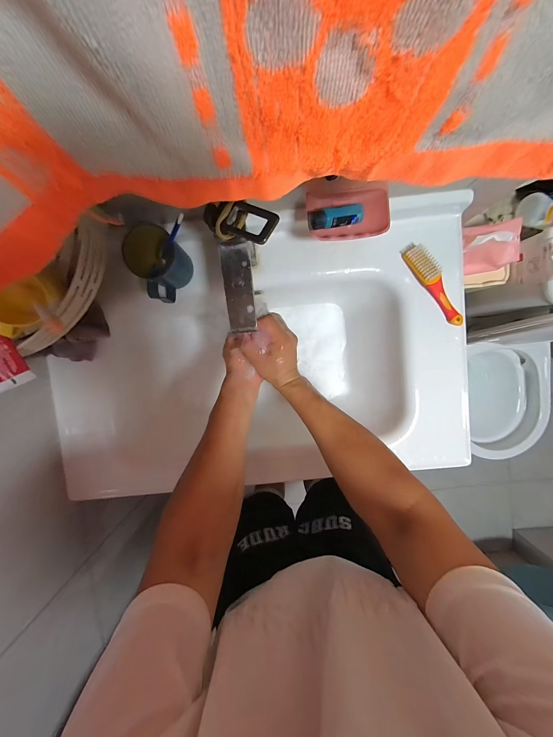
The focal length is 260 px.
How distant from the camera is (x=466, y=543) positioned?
0.268 metres

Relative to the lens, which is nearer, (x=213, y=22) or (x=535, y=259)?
(x=213, y=22)

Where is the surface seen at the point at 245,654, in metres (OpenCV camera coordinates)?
(-0.028, 0.252, 0.226)

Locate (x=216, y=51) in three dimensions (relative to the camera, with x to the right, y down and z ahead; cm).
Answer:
(-2.2, -11.7, 9.5)

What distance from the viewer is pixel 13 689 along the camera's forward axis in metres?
0.394

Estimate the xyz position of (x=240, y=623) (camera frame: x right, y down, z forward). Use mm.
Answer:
(-37, 261, 262)

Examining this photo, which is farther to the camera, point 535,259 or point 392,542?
point 535,259

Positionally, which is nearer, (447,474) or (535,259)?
(535,259)

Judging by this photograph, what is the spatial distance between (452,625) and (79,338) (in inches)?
24.61

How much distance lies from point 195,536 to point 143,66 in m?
0.378

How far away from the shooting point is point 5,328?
327 mm

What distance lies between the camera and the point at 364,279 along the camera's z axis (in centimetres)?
59.3

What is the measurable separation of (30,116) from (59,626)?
0.758m

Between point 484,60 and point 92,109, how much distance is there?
0.548 feet

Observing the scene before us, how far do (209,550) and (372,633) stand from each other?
0.185m

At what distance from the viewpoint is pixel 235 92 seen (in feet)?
0.357

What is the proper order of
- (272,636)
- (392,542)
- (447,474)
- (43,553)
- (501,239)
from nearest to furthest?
1. (272,636)
2. (392,542)
3. (43,553)
4. (501,239)
5. (447,474)

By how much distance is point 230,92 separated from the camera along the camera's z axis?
10.8cm

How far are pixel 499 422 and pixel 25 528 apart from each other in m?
1.489

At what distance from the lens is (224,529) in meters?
0.329

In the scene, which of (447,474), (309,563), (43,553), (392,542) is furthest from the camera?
(447,474)

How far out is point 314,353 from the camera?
0.621m

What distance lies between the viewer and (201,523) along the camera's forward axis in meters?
0.314
